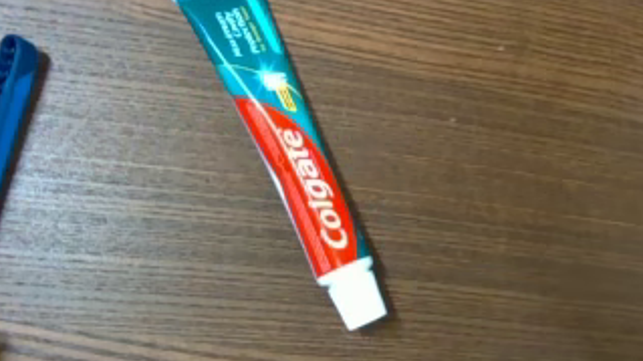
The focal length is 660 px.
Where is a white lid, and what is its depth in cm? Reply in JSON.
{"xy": [351, 289], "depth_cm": 23.7}
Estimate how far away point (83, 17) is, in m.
0.246
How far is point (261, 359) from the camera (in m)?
0.248
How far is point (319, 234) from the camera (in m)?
0.234
